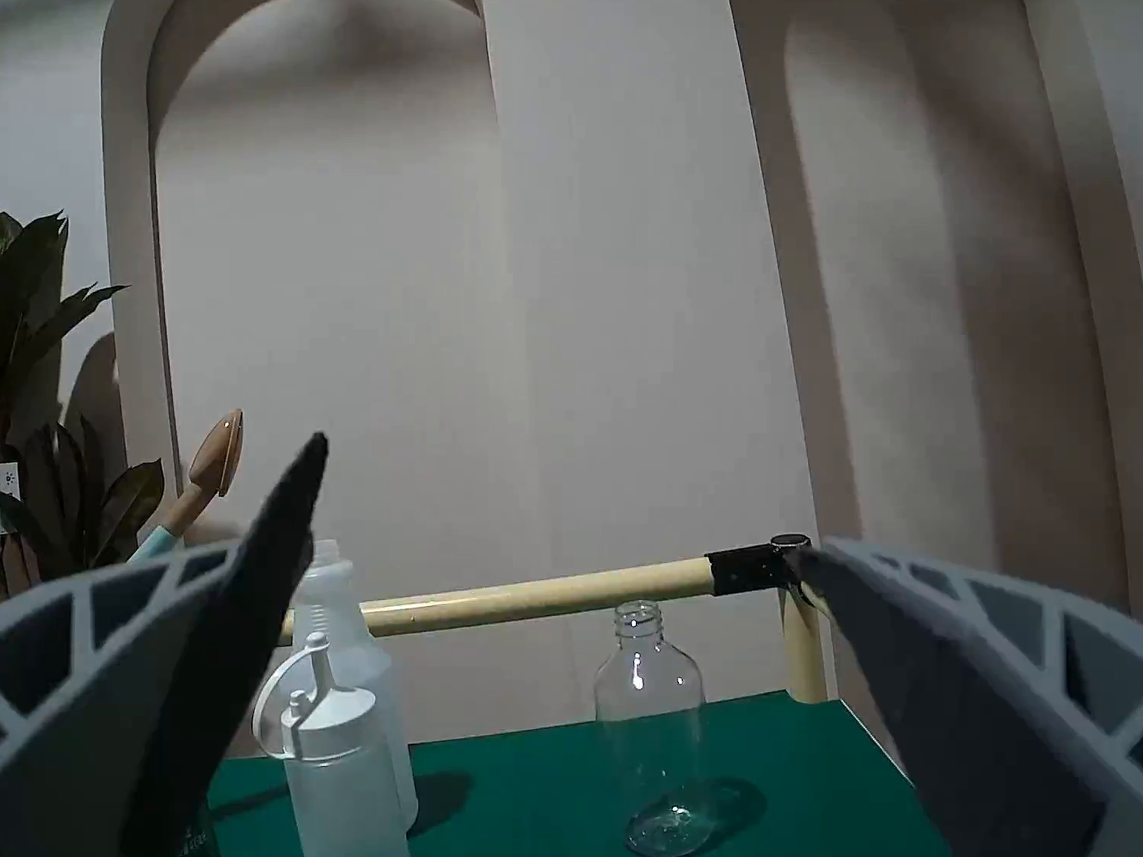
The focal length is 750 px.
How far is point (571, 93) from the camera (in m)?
1.46
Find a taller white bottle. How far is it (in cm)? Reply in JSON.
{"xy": [359, 660], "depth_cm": 44.2}
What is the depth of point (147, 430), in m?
1.47
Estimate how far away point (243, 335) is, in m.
1.60
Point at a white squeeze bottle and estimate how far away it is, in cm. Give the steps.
Pixel: (339, 782)
Endpoints: (292, 805), (393, 781)
Size in pixels = √((393 − 292)² + (805 − 781)²) = 104 px
Real size ≈ 4.9 cm
Distance from the camera = focal length × real size / size in pixels = 750 × 4.9 / 104 = 35.3 cm
